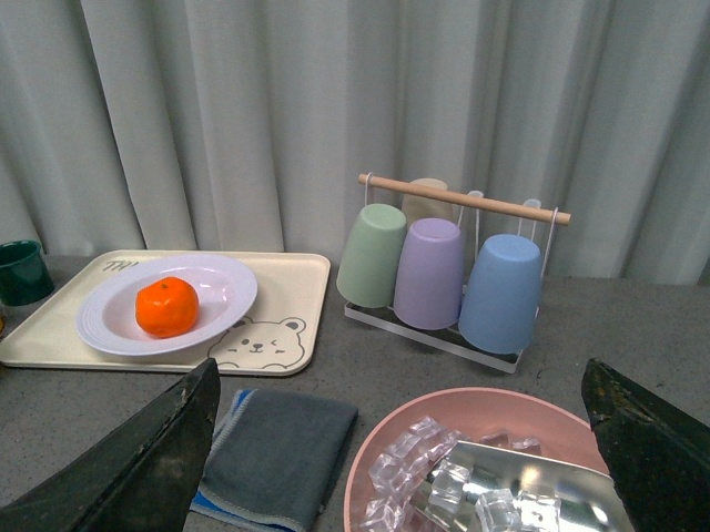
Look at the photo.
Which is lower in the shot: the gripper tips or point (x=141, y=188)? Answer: The gripper tips are lower in the shot.
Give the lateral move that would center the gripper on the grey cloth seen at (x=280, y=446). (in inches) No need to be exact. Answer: Best guess: 3 inches left.
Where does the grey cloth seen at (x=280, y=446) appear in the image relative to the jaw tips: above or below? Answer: The grey cloth seen at (x=280, y=446) appears below the jaw tips in the image.
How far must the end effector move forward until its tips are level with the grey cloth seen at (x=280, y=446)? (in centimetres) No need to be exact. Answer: Roughly 19 centimetres ahead of the tips.
